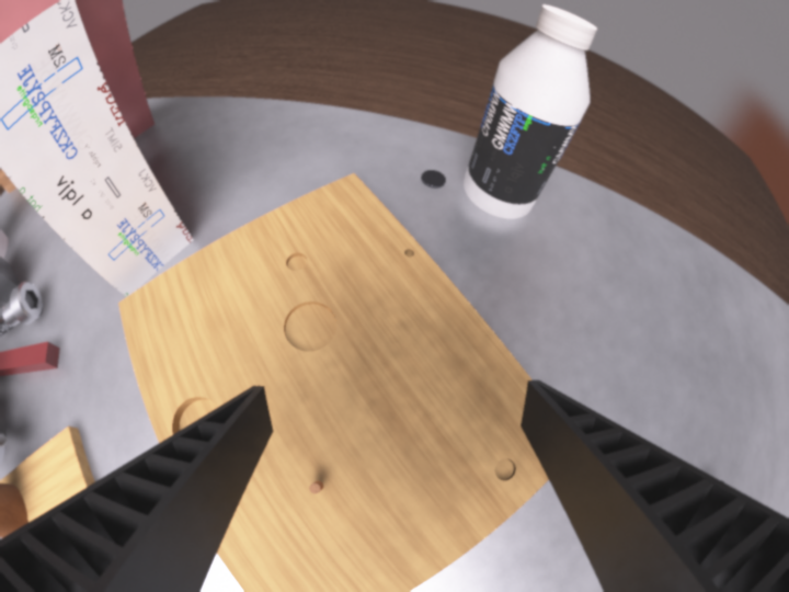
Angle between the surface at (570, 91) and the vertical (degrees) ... 28 degrees
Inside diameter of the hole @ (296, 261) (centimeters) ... 1 centimetre
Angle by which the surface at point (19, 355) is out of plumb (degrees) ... 90 degrees
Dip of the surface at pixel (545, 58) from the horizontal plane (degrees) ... 62 degrees
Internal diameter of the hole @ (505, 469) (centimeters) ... 1 centimetre
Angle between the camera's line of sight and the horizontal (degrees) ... 63 degrees
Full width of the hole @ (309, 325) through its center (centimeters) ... 3 centimetres
